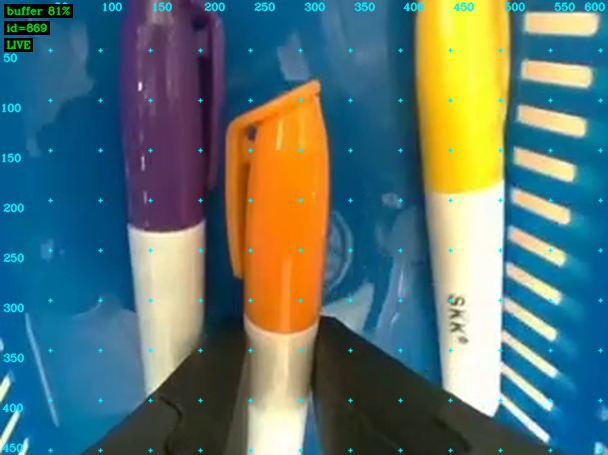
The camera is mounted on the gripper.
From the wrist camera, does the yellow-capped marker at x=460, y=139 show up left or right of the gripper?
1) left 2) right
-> 2) right
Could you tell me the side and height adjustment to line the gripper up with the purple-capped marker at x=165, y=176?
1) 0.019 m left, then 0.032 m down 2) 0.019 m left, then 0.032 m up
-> 2) 0.019 m left, then 0.032 m up
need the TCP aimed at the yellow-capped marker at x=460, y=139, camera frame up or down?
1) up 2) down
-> 1) up
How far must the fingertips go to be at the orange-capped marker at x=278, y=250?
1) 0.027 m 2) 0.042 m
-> 1) 0.027 m
